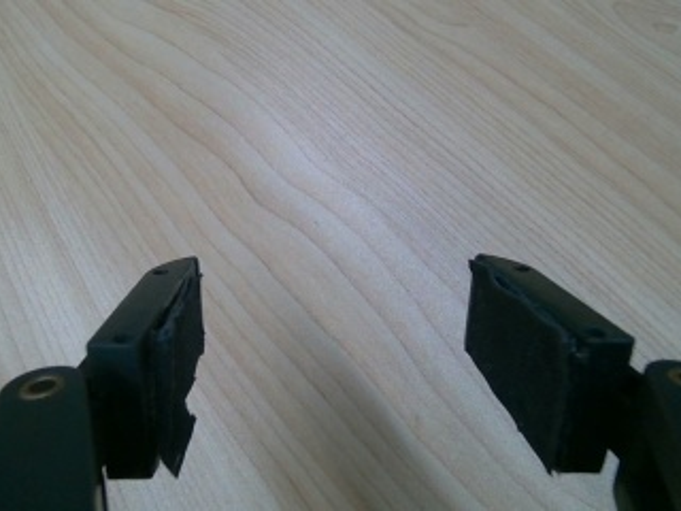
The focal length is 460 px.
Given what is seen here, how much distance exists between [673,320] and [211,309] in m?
0.154

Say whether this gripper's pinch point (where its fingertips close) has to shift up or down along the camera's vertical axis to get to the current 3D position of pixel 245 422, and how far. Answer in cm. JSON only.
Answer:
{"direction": "down", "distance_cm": 4.4}

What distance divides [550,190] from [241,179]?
11.7 centimetres

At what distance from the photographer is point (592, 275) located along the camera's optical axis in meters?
0.167

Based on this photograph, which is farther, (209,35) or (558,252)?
(209,35)

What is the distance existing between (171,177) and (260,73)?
0.063 metres

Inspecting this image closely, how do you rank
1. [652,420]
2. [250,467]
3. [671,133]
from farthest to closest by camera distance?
1. [671,133]
2. [250,467]
3. [652,420]

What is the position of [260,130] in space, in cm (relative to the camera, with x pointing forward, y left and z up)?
(18.7, 3.3, 5.1)

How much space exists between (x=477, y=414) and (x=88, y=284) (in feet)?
0.455

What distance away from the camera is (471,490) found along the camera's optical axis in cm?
13.8

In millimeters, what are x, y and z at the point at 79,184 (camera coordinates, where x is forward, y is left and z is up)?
(174, 104, 28)

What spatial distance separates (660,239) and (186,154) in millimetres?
179

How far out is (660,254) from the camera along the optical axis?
0.564 ft

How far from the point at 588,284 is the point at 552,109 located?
7.6 centimetres

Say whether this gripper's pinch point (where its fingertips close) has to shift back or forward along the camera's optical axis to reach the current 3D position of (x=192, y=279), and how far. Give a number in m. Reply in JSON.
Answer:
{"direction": "back", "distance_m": 0.022}

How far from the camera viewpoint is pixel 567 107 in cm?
19.7

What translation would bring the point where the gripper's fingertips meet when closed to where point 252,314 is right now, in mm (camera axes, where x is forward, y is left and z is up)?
(43, 28, -11)

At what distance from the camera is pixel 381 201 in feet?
0.578

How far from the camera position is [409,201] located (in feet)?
0.580

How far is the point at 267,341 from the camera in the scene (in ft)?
0.500

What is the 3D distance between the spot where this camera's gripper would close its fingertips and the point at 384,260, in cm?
5.7

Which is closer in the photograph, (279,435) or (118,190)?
(279,435)

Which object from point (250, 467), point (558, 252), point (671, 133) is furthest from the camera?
point (671, 133)

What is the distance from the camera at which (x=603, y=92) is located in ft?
0.660

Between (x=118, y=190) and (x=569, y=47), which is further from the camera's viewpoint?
(x=569, y=47)

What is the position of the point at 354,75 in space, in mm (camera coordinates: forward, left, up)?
(201, -5, 78)

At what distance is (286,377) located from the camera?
0.148 meters
